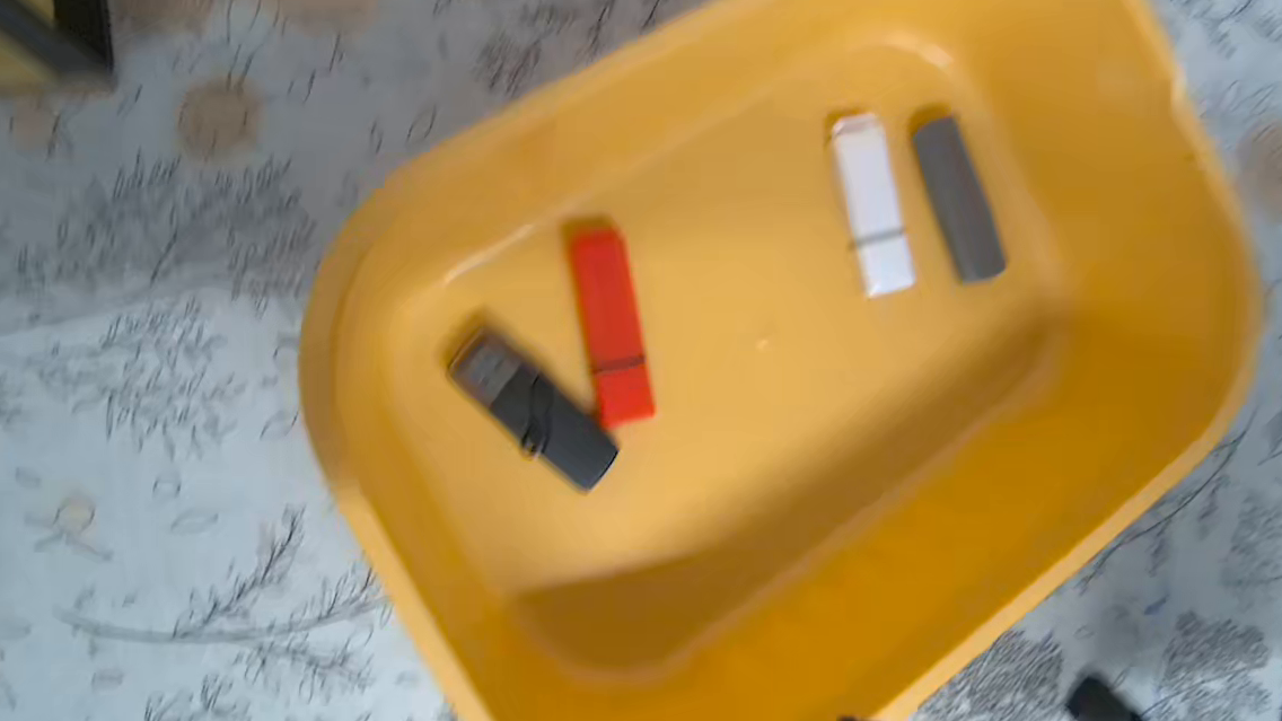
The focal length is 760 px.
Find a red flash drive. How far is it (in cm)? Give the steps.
Position in the image: (595, 251)
Opposite edges: (592, 229), (628, 420)
Apparent span = √((628 - 592)² + (420 - 229)²) = 194 px
True span ≈ 5.5 cm
Depth = focal length × true span / apparent span = 760 × 5.5 / 194 = 21.5 cm
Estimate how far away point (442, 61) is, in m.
0.228
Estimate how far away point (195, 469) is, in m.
0.209
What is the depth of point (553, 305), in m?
0.231
